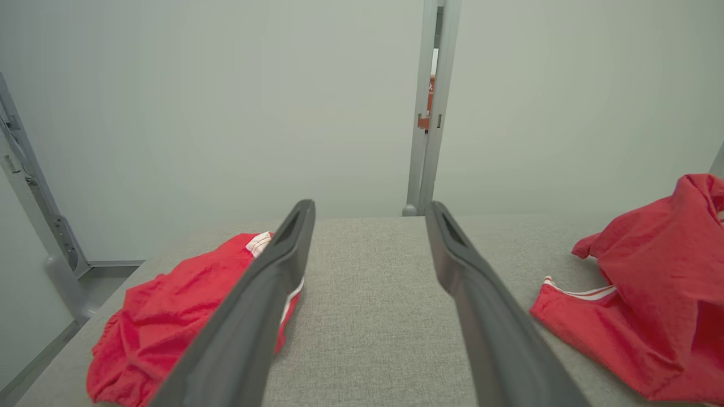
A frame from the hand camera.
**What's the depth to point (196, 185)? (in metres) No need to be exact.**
0.71 metres, roughly.

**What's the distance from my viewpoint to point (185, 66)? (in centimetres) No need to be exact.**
60 centimetres, roughly.

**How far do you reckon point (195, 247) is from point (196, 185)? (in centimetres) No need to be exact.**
About 38 centimetres apart.

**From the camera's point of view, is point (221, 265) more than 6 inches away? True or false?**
true

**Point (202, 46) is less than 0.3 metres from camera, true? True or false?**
false

